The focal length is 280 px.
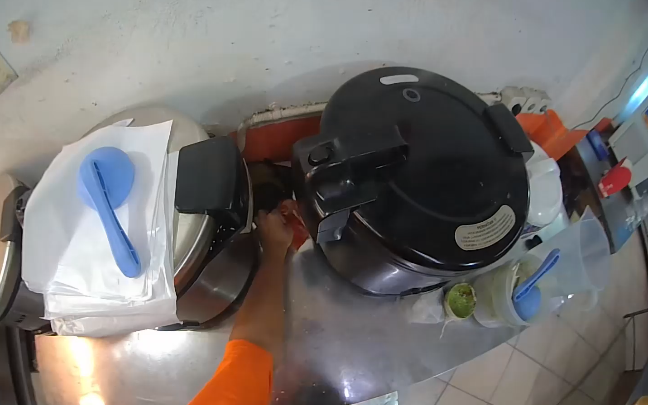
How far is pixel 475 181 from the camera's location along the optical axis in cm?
37.6

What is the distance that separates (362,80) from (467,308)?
0.574m

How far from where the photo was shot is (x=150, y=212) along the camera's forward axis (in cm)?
31.2

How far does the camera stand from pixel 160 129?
0.360 m

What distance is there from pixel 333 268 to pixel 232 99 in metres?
0.439

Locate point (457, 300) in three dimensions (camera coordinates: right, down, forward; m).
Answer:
(0.345, 0.238, 0.619)

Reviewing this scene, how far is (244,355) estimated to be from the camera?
306 mm

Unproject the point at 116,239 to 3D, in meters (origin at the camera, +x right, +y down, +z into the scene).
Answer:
(-0.246, 0.040, 0.262)

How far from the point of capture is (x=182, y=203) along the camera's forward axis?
32.0 centimetres

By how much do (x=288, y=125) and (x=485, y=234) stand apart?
1.817ft

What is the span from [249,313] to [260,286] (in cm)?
6.6

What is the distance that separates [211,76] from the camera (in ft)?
1.499

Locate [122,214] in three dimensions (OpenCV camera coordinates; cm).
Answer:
(-27.4, 1.1, 30.9)

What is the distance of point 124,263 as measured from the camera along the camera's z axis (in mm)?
262

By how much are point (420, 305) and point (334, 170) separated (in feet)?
1.447

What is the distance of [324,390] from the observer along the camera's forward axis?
1.757ft

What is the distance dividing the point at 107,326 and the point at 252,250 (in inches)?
15.37

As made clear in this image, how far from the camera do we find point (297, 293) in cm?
63.5
